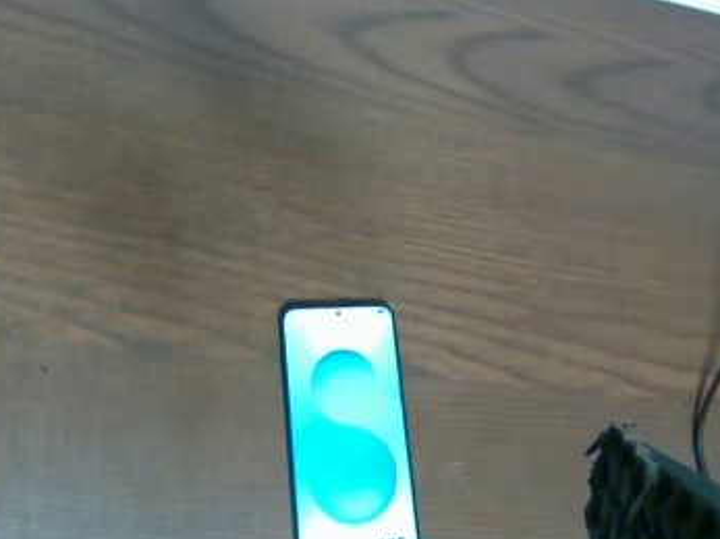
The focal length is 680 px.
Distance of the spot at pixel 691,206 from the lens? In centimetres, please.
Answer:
~57.2 centimetres
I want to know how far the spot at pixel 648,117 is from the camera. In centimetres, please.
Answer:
~58.3 centimetres
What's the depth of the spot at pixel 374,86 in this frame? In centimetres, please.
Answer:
~49.7 centimetres
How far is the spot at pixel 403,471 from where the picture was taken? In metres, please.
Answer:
~0.426 metres
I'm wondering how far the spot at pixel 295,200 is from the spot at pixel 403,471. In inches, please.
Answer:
~7.3 inches
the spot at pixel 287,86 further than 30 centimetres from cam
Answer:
Yes
